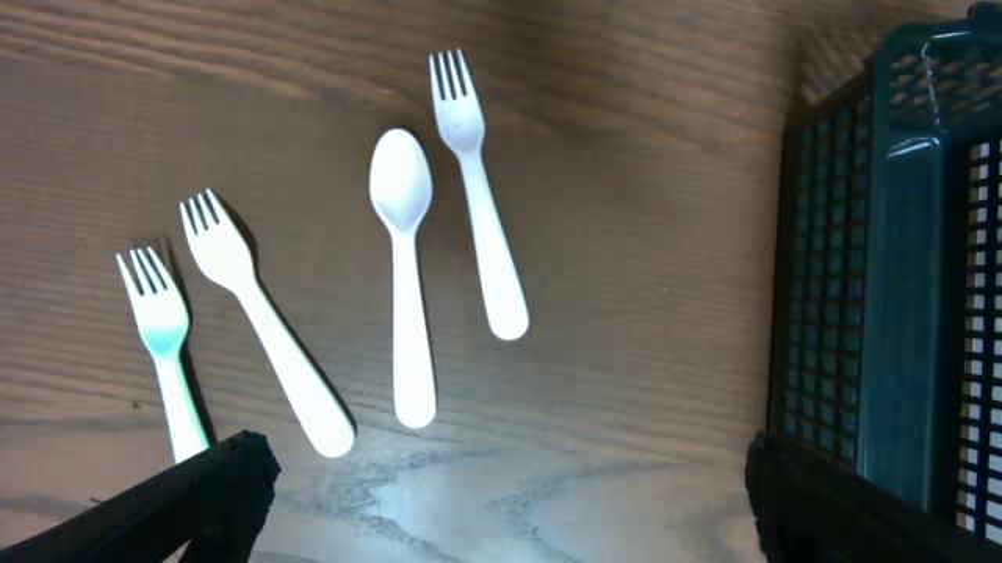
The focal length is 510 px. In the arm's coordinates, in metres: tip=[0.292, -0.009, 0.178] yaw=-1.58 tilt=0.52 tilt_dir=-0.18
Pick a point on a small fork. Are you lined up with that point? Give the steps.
Small fork: pixel (221, 251)
Where the gripper would land: (469, 359)
Error right in the picture ~ -0.133 m
Error up in the picture ~ 0.057 m
Picture right, in the arm's axes = (cos(yaw), sin(yaw)) = (cos(-1.58), sin(-1.58)) = (-0.009, -1.000)
Picture up, in the arm's axes = (-sin(yaw), cos(yaw)) = (1.000, -0.009)
Move = error right * picture right + error up * picture up = -0.133 * (-0.009, -1.000) + 0.057 * (1.000, -0.009) = (0.058, 0.132) m
Goal = tip + move = (0.292, -0.009) + (0.058, 0.132) = (0.350, 0.123) m
Length of the move = sqrt(0.058**2 + 0.132**2) = 0.144 m
Lined up (within 0.02 m)? 0.144 >= 0.02, so no
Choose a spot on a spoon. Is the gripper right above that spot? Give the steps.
Spoon: pixel (398, 172)
Where the gripper would land: (469, 359)
Error right in the picture ~ -0.040 m
Error up in the picture ~ 0.101 m
Picture right, in the arm's axes = (cos(yaw), sin(yaw)) = (cos(-1.58), sin(-1.58)) = (-0.009, -1.000)
Picture up, in the arm's axes = (-sin(yaw), cos(yaw)) = (1.000, -0.009)
Move = error right * picture right + error up * picture up = -0.040 * (-0.009, -1.000) + 0.101 * (1.000, -0.009) = (0.101, 0.039) m
Goal = tip + move = (0.292, -0.009) + (0.101, 0.039) = (0.393, 0.030) m
Length of the move = sqrt(0.101**2 + 0.039**2) = 0.108 m
Lined up (within 0.02 m)? 0.108 >= 0.02, so no
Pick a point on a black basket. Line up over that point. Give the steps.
Black basket: pixel (882, 182)
Where the gripper would land: (469, 359)
Error right in the picture ~ 0.173 m
Error up in the picture ~ 0.085 m
Picture right, in the arm's axes = (cos(yaw), sin(yaw)) = (cos(-1.58), sin(-1.58)) = (-0.009, -1.000)
Picture up, in the arm's axes = (-sin(yaw), cos(yaw)) = (1.000, -0.009)
Move = error right * picture right + error up * picture up = 0.173 * (-0.009, -1.000) + 0.085 * (1.000, -0.009) = (0.083, -0.174) m
Goal = tip + move = (0.292, -0.009) + (0.083, -0.174) = (0.375, -0.183) m
Length of the move = sqrt(0.083**2 + (-0.174)**2) = 0.193 m
Lined up before moving (within 0.02 m)? 0.193 >= 0.02, so no
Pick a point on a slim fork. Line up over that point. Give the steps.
Slim fork: pixel (454, 94)
Where the gripper would land: (469, 359)
Error right in the picture ~ -0.011 m
Error up in the picture ~ 0.147 m
Picture right, in the arm's axes = (cos(yaw), sin(yaw)) = (cos(-1.58), sin(-1.58)) = (-0.009, -1.000)
Picture up, in the arm's axes = (-sin(yaw), cos(yaw)) = (1.000, -0.009)
Move = error right * picture right + error up * picture up = -0.011 * (-0.009, -1.000) + 0.147 * (1.000, -0.009) = (0.147, 0.010) m
Goal = tip + move = (0.292, -0.009) + (0.147, 0.010) = (0.439, 0.001) m
Length of the move = sqrt(0.147**2 + 0.010**2) = 0.147 m
Lined up before moving (within 0.02 m)? 0.147 >= 0.02, so no
